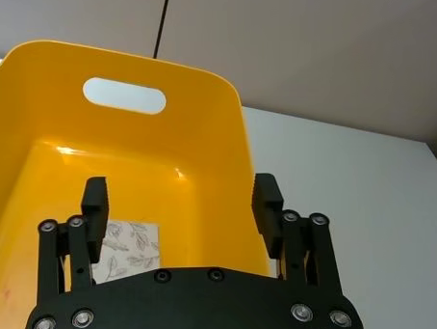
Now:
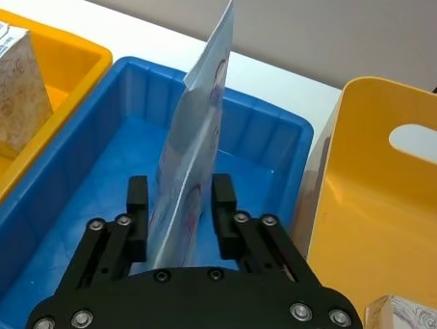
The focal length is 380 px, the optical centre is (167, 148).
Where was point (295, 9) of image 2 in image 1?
[16, 5]
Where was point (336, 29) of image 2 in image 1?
[56, 20]
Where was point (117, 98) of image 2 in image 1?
out of view
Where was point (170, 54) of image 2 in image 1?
out of view
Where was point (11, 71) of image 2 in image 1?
out of view
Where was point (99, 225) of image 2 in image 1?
on the gripper
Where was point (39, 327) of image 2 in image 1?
on the gripper
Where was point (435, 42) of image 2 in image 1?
[133, 23]
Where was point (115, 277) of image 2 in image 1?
on the gripper
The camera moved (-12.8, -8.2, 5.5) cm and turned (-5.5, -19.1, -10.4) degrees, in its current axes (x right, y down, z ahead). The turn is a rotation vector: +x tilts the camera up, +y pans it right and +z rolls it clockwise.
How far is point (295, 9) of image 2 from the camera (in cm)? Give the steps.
Match in image 1: (16, 5)
Lens distortion: small
Corrected for the turn = (16, 5) rotated by (5.5, 19.1, 10.4) degrees = (176, -42)
Parallax in x = 176 - 295 = -119 px
Pixels from centre = 176 - 167 = 9 px
Depth = (focal length * move right - pixels from centre * move ahead) / parallax = (380 * (-12.8) - 9 * 5.5) / (-119) = (-4864 - 49.5) / (-119) = -4913.5 / (-119) = 41.3 cm
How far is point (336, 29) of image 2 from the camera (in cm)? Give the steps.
Match in image 1: (56, 20)
Lens distortion: small
Corrected for the turn = (56, 20) rotated by (5.5, 19.1, 10.4) degrees = (212, -24)
Parallax in x = 212 - 336 = -124 px
Pixels from centre = 212 - 167 = 45 px
Depth = (focal length * move right - pixels from centre * move ahead) / parallax = (380 * (-12.8) - 45 * 5.5) / (-124) = (-4864 - 247.5) / (-124) = -5111.5 / (-124) = 41.2 cm
